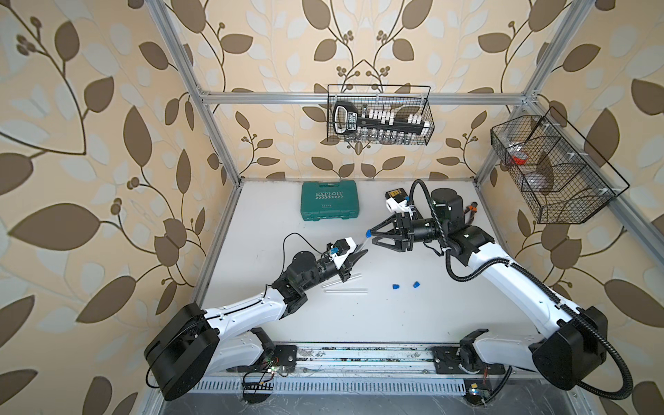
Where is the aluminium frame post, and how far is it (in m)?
(213, 121), 1.020 m
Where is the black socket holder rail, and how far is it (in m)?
(346, 120), 0.863 m
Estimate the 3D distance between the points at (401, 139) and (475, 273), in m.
0.537
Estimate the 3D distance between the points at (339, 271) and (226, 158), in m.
0.793
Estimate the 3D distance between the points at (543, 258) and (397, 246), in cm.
59.7
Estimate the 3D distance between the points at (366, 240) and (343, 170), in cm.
61.2
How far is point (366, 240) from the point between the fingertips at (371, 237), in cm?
1.8
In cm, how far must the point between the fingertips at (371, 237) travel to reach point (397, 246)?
7.2
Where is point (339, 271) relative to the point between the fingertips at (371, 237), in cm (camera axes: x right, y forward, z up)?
-8.5, 1.7, -9.3
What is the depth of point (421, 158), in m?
1.176
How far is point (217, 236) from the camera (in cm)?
109.0
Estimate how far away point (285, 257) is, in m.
0.687
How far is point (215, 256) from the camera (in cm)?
99.0
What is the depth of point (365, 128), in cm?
88.4
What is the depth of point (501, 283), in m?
0.494
